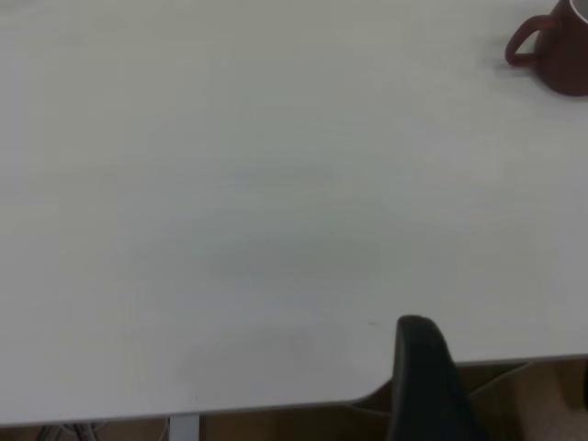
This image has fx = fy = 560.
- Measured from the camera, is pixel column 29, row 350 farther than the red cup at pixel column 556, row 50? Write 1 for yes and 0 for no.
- 0
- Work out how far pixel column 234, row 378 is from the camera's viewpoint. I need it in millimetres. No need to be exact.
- Approx. 426 mm.
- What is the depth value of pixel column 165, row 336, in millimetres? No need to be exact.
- Approx. 439 mm.
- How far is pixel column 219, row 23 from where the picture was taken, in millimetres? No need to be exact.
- Approx. 578 mm.
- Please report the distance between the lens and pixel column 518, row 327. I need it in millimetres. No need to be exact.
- Approx. 442 mm.
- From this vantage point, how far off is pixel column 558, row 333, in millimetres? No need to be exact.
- Approx. 441 mm.
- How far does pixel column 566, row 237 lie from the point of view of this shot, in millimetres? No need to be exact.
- Approx. 476 mm.
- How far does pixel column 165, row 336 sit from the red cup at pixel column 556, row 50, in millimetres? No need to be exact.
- Approx. 432 mm.
